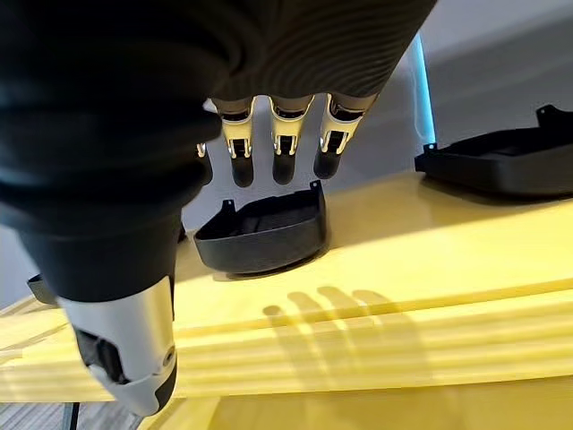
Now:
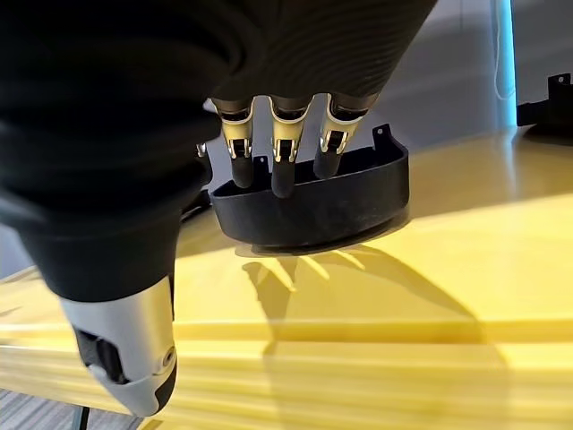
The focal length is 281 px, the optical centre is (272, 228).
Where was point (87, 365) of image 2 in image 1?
on the gripper
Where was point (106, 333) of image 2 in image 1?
on the gripper
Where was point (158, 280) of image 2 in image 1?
on the gripper
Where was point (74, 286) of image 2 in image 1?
on the gripper
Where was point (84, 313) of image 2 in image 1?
on the gripper
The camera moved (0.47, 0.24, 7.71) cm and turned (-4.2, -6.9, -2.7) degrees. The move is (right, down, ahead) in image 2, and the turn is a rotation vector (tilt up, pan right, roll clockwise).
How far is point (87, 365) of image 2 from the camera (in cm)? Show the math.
Match in image 1: it moves with the camera, so can't triangulate
Depth by eye ≈ 7.6 cm
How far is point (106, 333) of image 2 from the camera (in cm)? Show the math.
Match in image 1: it moves with the camera, so can't triangulate
Depth by eye ≈ 7.0 cm
